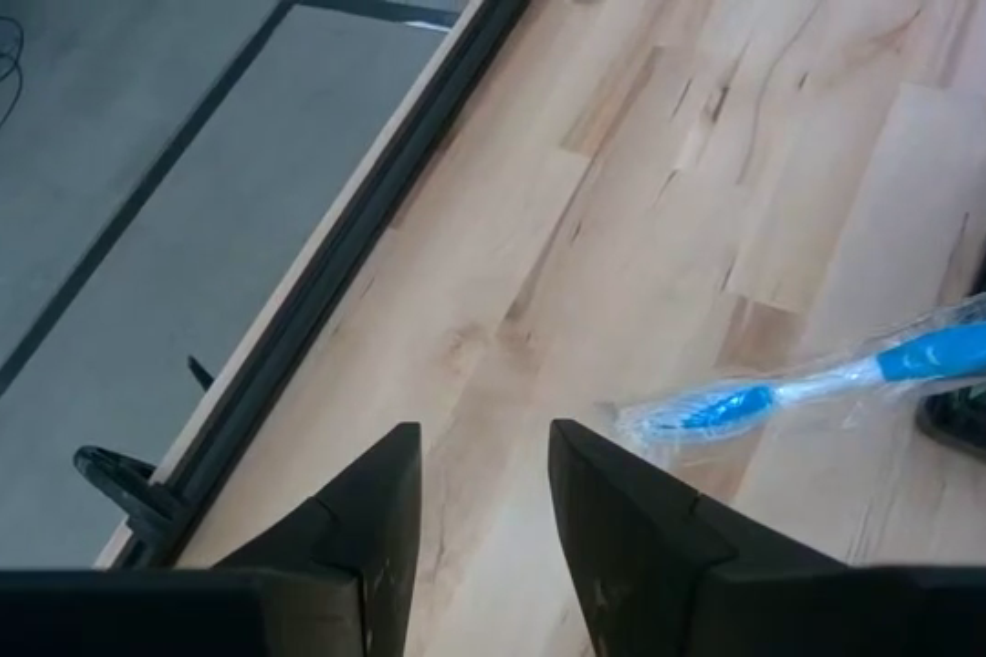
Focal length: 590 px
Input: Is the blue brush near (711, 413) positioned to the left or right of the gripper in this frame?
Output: Right.
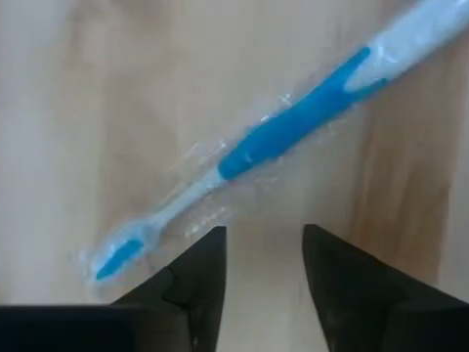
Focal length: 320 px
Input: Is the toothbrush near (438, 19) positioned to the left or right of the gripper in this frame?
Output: Right.
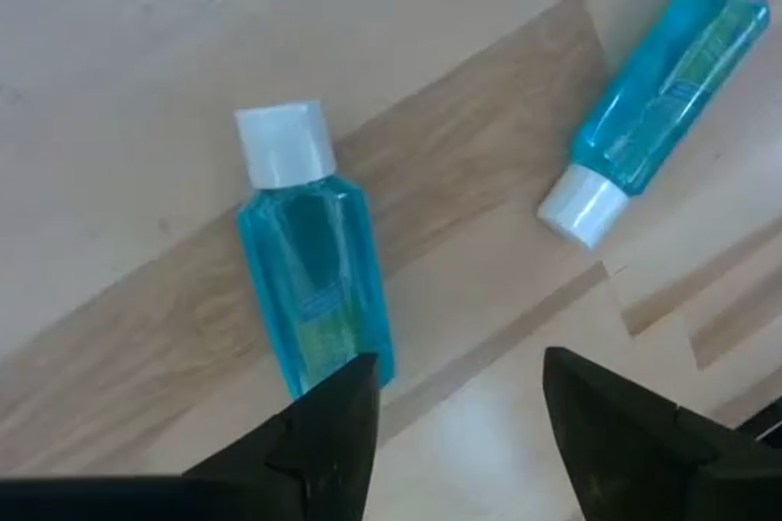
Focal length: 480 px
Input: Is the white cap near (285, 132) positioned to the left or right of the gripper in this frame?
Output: Left.
